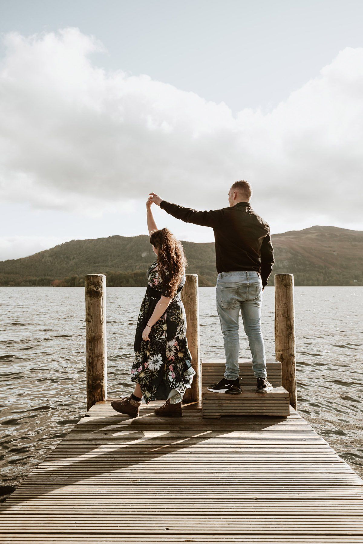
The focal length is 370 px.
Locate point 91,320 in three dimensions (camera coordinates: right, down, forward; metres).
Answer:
(-1.36, 0.73, 5.61)

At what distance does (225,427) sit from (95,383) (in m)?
2.17

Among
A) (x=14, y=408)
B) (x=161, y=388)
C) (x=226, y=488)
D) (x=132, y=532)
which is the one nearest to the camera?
(x=132, y=532)

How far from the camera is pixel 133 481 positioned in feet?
10.5

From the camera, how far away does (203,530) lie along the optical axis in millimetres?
2555

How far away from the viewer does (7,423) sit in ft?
24.2

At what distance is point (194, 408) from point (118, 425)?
121 centimetres

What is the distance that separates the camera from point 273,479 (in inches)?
128

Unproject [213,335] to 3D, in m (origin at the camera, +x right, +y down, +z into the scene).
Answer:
(1.79, 3.60, 20.86)

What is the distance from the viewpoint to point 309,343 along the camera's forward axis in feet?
65.5

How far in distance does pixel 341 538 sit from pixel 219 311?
2664mm

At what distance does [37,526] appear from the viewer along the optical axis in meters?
2.63

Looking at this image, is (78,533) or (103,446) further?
(103,446)

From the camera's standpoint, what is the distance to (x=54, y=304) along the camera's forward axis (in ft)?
176

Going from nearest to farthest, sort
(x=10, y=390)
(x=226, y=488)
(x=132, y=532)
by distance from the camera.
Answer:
(x=132, y=532) < (x=226, y=488) < (x=10, y=390)

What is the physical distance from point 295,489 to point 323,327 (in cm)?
2649

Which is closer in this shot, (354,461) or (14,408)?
(354,461)

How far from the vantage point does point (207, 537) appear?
8.16 ft

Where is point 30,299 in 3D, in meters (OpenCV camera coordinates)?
(-27.69, 5.03, 68.12)

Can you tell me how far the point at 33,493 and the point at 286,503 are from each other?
2.04m

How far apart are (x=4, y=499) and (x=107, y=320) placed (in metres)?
24.3

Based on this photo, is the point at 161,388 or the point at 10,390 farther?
the point at 10,390

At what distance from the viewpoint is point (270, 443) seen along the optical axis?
4.00 m
